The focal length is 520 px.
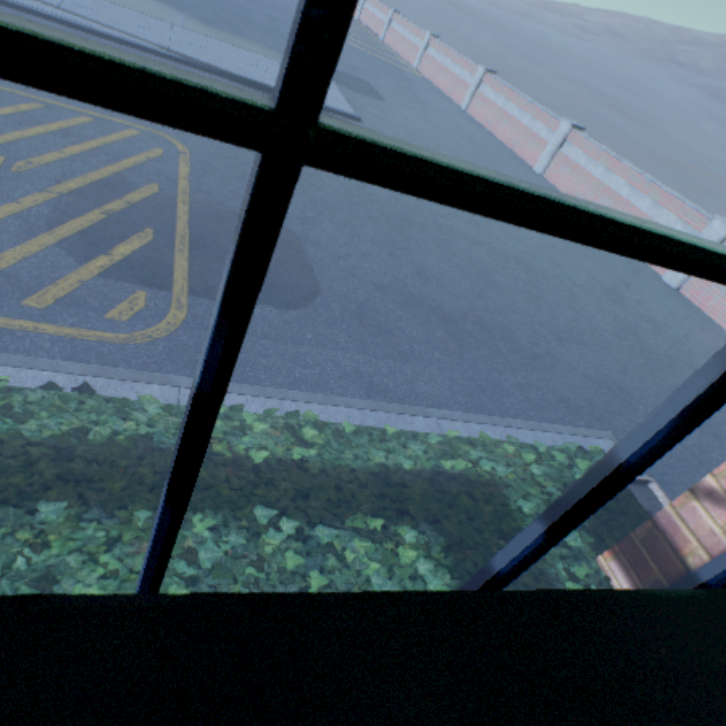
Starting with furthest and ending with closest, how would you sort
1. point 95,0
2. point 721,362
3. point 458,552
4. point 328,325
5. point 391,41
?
point 391,41 > point 95,0 > point 328,325 > point 458,552 > point 721,362

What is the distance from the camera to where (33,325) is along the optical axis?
153 inches

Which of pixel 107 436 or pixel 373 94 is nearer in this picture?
pixel 107 436

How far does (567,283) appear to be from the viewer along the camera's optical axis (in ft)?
31.5

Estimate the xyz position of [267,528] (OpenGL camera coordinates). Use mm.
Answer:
(-399, -675, -2080)

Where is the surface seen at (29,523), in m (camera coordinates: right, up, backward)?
(-1.16, -0.56, -1.69)

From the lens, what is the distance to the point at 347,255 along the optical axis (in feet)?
23.1

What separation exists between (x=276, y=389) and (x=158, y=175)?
163 inches

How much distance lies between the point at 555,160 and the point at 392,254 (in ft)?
34.6

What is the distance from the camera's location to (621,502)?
3.20 meters

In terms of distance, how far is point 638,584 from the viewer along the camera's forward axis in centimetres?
253

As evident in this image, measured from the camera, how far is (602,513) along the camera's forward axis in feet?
9.99

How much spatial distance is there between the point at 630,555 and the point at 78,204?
5866 millimetres

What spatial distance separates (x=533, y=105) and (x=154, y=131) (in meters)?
13.4

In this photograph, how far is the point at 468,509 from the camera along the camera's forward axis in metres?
2.64

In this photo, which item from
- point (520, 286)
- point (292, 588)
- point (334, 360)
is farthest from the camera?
point (520, 286)

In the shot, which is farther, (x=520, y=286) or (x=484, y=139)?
(x=484, y=139)

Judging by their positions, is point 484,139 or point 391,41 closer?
point 484,139

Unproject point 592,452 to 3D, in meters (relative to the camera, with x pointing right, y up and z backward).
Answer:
(1.42, -0.56, -3.44)

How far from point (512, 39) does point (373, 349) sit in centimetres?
8247

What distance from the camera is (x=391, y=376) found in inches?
211

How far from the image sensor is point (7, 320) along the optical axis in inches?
150

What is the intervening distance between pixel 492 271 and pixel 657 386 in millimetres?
2848
